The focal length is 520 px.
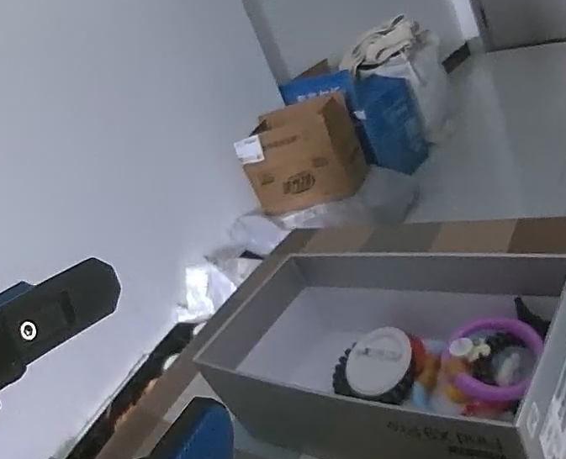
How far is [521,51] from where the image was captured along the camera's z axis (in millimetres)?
2212

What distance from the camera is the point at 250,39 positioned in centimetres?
140.4

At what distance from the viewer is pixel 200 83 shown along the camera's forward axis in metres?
1.297

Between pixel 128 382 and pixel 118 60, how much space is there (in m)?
0.716

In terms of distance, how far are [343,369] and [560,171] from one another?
111.9 centimetres

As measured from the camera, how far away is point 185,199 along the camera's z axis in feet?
4.174

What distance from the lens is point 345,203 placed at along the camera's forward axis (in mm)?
1236

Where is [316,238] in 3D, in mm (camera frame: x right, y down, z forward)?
(31, 8, 471)

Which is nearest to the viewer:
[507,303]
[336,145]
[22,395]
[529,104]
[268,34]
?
[507,303]

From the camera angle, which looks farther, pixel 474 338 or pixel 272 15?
pixel 272 15

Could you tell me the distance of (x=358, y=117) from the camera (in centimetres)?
136.6

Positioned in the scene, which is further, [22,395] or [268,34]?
[268,34]

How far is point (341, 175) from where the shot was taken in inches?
48.59

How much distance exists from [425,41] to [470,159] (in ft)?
1.396

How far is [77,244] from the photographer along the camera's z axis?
1.081 m

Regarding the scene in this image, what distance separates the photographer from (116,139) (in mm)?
1144

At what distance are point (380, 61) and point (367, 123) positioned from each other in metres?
0.246

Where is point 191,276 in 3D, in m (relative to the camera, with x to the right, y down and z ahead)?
(-0.222, 0.109, 1.226)

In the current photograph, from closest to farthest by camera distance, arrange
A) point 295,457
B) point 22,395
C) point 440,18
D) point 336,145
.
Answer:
point 295,457 → point 22,395 → point 336,145 → point 440,18

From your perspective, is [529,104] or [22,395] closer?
[22,395]

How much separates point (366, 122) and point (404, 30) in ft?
1.077

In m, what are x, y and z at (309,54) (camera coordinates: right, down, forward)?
(0.063, -0.562, 1.620)

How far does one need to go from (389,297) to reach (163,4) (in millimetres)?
1159
